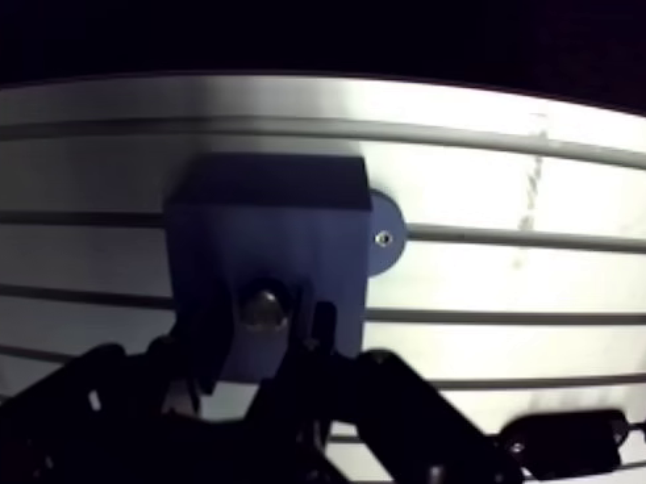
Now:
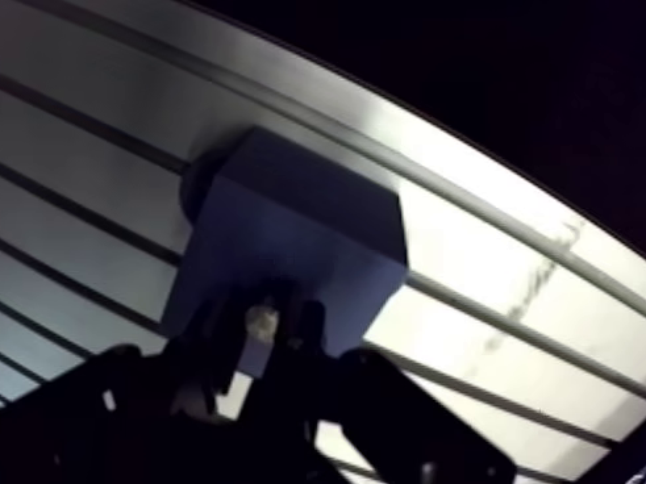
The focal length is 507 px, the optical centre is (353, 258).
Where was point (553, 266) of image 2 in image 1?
[539, 160]
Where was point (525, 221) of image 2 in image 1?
[488, 128]
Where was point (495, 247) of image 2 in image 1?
[471, 167]
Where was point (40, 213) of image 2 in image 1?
[59, 314]
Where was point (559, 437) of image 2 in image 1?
[637, 331]
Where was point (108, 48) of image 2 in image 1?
[47, 147]
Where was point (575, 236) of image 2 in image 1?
[547, 121]
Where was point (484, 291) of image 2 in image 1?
[483, 214]
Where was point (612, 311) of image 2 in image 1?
[625, 180]
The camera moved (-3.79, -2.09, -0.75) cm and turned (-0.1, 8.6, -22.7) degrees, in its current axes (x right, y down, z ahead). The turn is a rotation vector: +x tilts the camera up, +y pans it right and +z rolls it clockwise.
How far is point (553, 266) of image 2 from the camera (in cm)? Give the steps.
Match in image 1: (539, 160)
Lens distortion: too large to triangulate
Depth by eye: about 25.5 cm
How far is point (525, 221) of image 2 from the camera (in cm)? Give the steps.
Match in image 1: (488, 128)
Lens distortion: too large to triangulate
Depth by eye: about 24.3 cm
